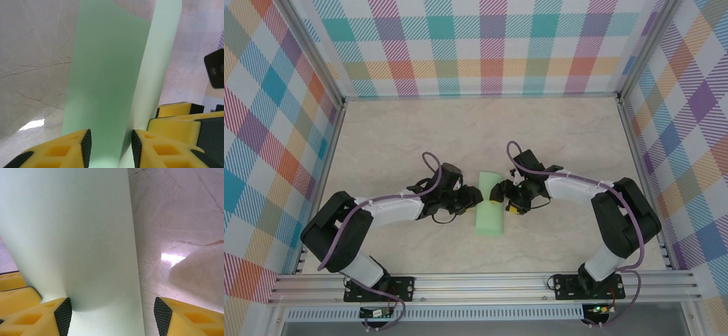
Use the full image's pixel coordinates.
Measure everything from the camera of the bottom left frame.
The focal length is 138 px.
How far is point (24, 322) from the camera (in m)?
0.068
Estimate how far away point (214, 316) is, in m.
0.063
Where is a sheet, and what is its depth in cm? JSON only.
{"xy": [77, 238], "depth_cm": 8.9}
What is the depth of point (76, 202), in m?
0.082
